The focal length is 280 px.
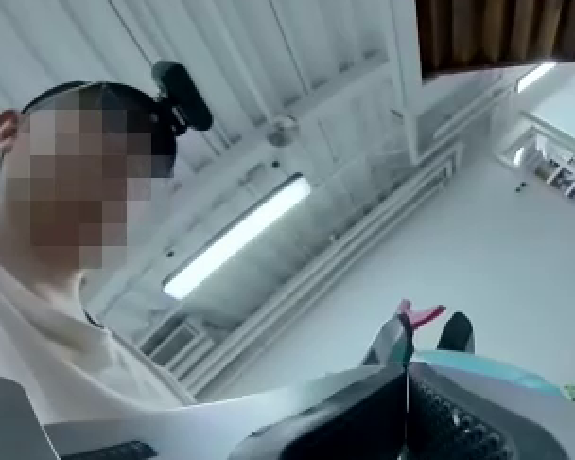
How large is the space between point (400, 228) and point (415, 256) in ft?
1.237

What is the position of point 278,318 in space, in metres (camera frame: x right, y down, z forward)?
(-0.113, 0.884, 2.919)

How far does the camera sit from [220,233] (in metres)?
1.920

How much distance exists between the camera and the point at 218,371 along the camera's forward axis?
9.235ft

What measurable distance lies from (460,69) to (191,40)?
1980 mm

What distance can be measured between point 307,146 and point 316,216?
0.771 m

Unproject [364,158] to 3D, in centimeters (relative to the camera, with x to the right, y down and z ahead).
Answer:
(67.8, -67.4, 254.9)

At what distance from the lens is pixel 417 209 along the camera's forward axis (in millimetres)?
2897

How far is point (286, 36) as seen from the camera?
5.217 feet

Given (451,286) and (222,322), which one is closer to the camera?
(451,286)

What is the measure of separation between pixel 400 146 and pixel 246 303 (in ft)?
7.154

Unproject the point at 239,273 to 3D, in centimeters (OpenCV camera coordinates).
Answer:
(-44.3, 38.9, 272.2)

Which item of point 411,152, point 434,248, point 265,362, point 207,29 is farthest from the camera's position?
point 265,362

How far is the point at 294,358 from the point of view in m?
2.796

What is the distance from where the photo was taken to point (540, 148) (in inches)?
118.60

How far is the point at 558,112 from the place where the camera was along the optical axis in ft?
6.858

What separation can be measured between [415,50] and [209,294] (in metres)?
2.628

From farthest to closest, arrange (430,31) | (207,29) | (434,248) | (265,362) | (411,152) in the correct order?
(265,362)
(434,248)
(411,152)
(430,31)
(207,29)

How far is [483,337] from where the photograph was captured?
1.989 m

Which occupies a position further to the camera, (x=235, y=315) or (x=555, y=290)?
(x=235, y=315)

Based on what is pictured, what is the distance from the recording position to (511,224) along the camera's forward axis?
229.8 centimetres

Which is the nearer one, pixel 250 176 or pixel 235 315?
pixel 250 176

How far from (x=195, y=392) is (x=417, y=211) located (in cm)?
296.4
